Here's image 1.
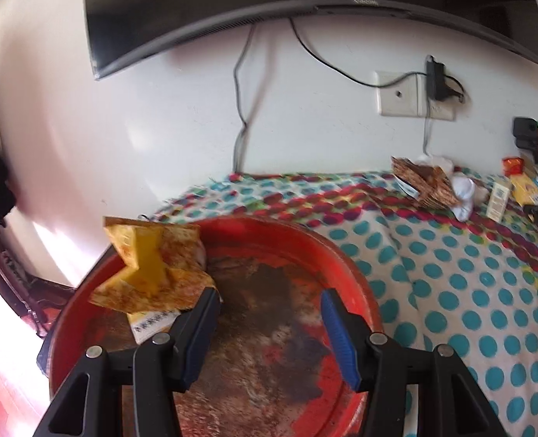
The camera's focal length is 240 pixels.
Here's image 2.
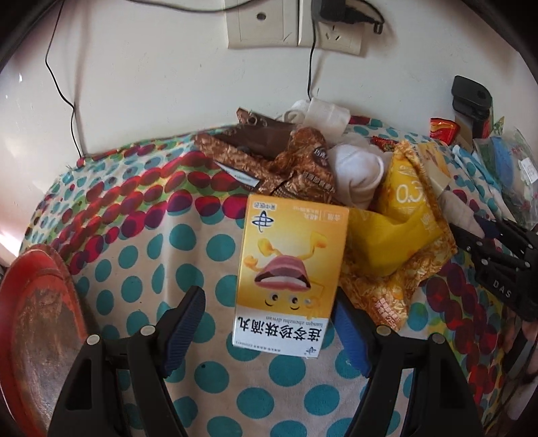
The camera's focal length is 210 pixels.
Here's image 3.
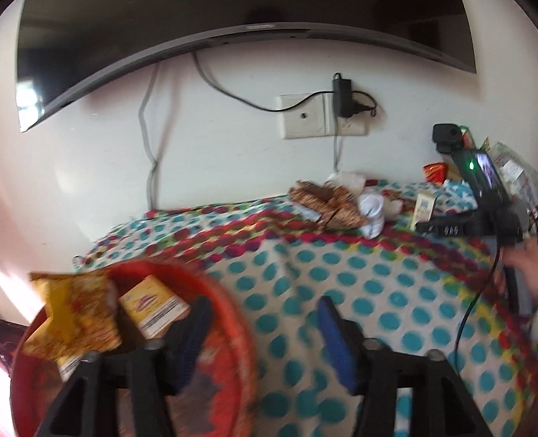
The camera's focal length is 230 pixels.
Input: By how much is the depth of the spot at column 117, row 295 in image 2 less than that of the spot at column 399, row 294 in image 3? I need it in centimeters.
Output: 7.9 cm
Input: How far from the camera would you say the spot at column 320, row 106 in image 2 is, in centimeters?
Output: 20.4 cm
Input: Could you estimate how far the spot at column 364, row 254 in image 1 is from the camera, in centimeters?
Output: 26.1 cm
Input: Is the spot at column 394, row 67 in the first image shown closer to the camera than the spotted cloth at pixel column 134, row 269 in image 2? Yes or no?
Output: no
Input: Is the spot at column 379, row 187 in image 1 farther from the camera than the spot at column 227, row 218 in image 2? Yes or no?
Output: yes
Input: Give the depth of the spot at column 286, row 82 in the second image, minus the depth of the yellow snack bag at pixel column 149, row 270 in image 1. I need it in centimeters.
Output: 4.2 cm
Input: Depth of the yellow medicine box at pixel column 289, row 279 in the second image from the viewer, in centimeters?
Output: 9.4 cm
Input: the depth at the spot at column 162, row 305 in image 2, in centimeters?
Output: 12.6 cm
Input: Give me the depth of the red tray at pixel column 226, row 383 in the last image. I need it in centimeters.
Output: 15.7 cm
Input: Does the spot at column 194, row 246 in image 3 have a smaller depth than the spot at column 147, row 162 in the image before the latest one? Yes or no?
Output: no
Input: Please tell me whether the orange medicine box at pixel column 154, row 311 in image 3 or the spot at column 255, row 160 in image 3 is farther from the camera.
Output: the spot at column 255, row 160 in image 3
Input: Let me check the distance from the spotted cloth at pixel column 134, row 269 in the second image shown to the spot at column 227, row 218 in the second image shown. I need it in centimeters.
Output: 9.7 cm
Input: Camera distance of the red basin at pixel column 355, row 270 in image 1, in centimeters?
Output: 19.4 cm
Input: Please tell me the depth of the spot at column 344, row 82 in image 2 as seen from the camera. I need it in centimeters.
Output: 21.9 cm
